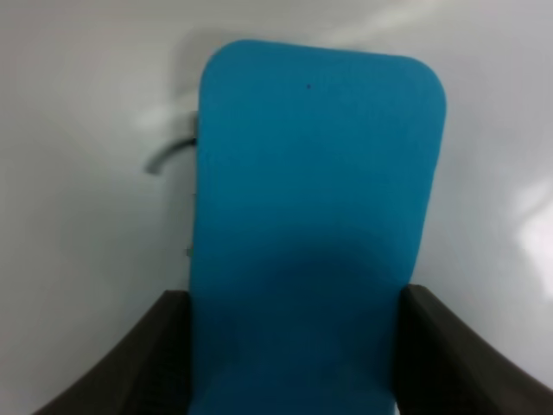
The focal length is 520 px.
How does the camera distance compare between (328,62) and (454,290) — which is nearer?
(328,62)

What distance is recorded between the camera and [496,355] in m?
0.090

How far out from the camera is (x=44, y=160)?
12.5 centimetres

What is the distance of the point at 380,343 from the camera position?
4.40 inches

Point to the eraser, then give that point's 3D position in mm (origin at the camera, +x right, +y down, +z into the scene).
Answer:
(315,217), at (7, 2, 105)

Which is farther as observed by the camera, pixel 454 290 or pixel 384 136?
pixel 454 290

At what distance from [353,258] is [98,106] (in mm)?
68

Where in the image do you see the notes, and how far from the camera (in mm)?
[165,157], 124 mm

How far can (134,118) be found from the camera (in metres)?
0.122

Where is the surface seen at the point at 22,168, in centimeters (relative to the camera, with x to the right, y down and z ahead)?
(-6.0, -0.9, 12.6)

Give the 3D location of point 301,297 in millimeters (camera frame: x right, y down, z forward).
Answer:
(5, 19, 109)

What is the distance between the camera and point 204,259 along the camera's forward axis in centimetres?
10.5

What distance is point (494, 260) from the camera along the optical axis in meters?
0.122

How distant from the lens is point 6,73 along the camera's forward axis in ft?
0.401

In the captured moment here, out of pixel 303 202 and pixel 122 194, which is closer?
pixel 303 202

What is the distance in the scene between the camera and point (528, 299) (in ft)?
0.405

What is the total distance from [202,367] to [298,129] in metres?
0.054

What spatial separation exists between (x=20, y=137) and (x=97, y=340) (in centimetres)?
5.2
